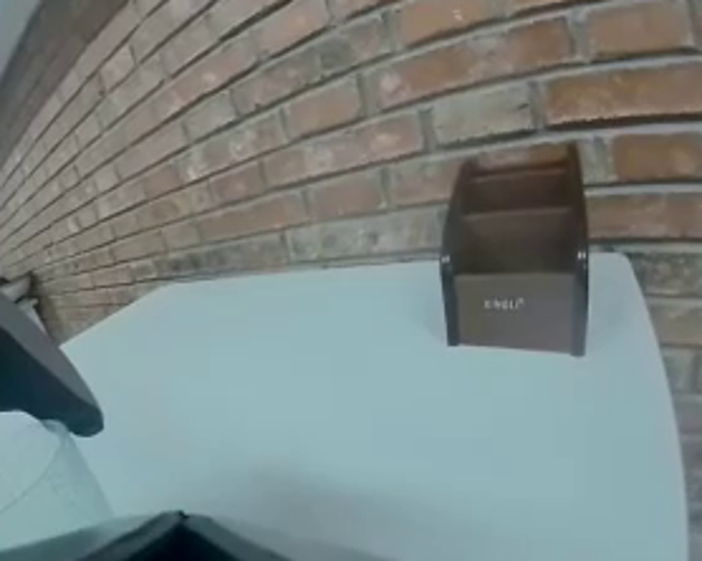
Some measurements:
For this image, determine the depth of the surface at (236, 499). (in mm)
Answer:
Approx. 204 millimetres
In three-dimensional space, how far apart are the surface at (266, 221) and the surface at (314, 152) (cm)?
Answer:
Approx. 14.1 centimetres
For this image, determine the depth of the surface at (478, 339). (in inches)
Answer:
Approx. 12.2 inches
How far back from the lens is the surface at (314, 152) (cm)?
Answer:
Approx. 52.7 centimetres
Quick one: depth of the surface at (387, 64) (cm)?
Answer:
Approx. 44.7 centimetres
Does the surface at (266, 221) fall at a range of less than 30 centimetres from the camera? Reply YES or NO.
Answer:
NO
